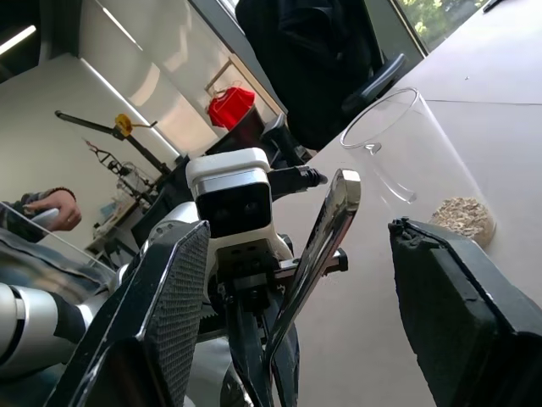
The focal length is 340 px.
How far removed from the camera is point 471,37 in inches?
21.25

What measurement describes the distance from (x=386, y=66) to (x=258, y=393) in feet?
2.929

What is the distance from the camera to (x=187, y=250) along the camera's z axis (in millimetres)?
82

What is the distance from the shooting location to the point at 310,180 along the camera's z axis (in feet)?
0.765

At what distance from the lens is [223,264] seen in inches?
7.91

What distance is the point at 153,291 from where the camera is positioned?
0.207ft

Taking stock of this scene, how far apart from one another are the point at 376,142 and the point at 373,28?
2.562ft

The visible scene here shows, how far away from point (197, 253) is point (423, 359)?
0.062 meters

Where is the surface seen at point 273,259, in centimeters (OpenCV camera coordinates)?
(0.4, 3.3, 20.4)

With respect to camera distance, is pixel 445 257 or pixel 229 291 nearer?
pixel 445 257

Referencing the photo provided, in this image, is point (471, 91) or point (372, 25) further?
point (372, 25)

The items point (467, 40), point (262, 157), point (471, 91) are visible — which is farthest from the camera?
point (467, 40)

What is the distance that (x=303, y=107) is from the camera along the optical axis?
3.115ft

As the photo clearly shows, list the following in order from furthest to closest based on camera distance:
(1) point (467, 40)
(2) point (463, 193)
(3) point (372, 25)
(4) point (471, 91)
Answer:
1. (3) point (372, 25)
2. (1) point (467, 40)
3. (4) point (471, 91)
4. (2) point (463, 193)

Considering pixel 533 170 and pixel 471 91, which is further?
pixel 471 91

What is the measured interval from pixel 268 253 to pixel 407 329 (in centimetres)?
12.1

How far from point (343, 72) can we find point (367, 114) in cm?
67.1

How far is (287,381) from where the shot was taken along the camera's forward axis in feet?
0.509

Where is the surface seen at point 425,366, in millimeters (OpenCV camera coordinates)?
(37, 37, 77)

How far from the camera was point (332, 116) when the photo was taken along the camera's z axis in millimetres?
938

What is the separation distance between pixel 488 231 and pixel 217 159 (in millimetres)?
204

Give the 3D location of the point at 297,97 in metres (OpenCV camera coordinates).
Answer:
(0.088, -0.305, 0.941)

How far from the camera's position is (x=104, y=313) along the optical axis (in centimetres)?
6.2
